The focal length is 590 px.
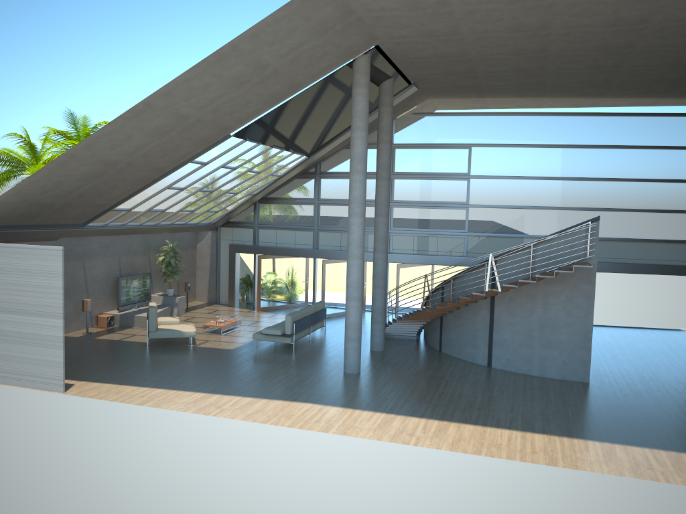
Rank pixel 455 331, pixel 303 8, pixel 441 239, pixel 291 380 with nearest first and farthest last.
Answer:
pixel 303 8, pixel 291 380, pixel 455 331, pixel 441 239

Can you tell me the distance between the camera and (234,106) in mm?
12228

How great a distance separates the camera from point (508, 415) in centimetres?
1069

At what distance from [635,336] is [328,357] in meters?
10.0

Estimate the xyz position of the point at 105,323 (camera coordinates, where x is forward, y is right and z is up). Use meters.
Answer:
(17.19, -6.87, -1.93)

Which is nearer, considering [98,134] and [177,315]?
[98,134]

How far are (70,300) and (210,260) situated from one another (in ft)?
21.2

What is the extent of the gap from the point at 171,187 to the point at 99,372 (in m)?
5.03

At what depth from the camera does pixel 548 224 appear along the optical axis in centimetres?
1810

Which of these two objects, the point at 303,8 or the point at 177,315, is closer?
the point at 303,8

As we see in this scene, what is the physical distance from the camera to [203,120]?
12.2m

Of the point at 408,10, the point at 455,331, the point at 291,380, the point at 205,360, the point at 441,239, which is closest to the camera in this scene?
the point at 408,10

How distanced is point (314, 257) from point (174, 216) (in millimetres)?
4695

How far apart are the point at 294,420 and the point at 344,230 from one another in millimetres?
10222

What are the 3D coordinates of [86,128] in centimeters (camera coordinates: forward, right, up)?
(2559, -1107, 553)

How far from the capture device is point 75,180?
1217cm

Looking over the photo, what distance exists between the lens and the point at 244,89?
11664 mm

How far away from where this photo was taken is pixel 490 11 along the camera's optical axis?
1035 centimetres

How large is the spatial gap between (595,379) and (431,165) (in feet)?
27.1

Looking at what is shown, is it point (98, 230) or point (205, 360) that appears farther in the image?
point (98, 230)

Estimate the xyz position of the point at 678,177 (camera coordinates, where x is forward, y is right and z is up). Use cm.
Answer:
(1753, 989, 236)

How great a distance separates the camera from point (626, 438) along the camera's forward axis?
32.0 ft

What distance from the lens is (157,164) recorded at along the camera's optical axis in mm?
13416
